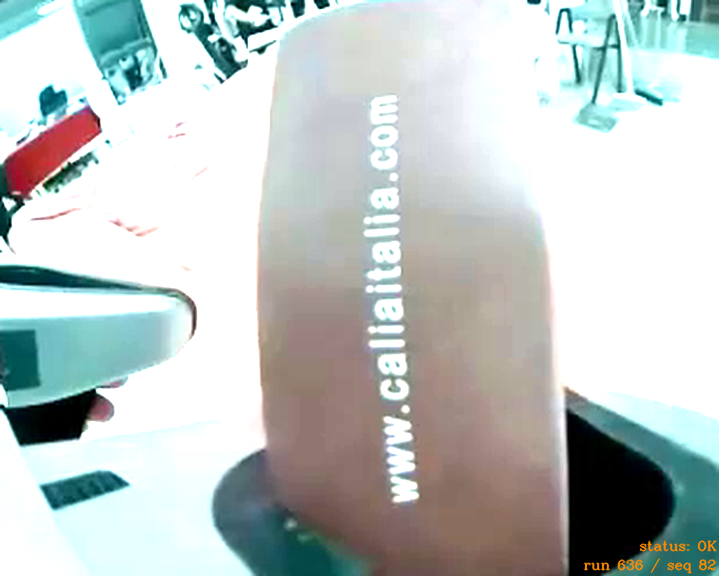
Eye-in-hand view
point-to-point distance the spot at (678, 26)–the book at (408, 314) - 4479 millimetres
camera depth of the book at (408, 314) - 70 millimetres
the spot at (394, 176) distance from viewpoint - 71 millimetres
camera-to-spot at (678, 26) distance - 1973 millimetres
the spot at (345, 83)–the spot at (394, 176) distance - 26 millimetres
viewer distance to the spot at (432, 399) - 69 millimetres
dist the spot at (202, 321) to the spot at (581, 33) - 2727 millimetres
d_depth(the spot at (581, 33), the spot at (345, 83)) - 1617 millimetres
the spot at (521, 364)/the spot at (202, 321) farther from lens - the spot at (202, 321)
